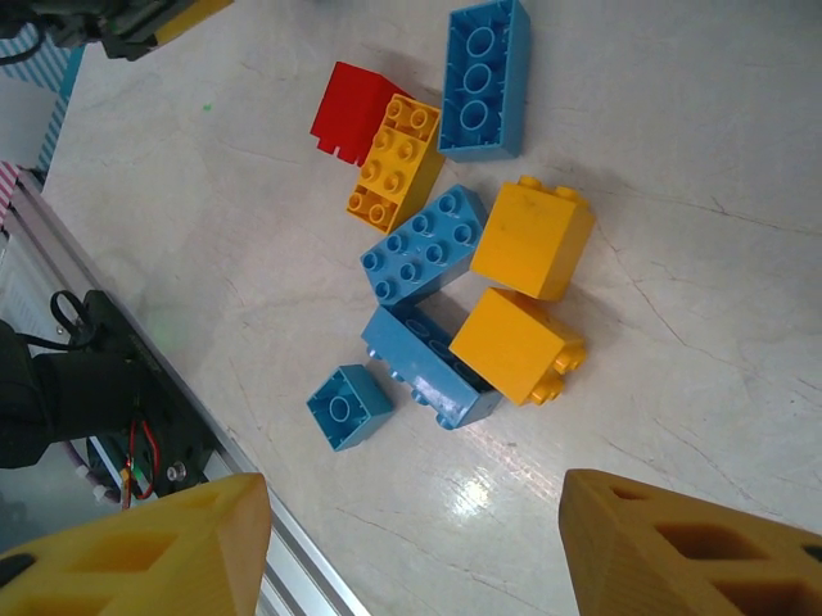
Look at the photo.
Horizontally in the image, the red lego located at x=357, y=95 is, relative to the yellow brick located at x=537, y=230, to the left.
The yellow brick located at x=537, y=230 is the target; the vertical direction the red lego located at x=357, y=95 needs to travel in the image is down.
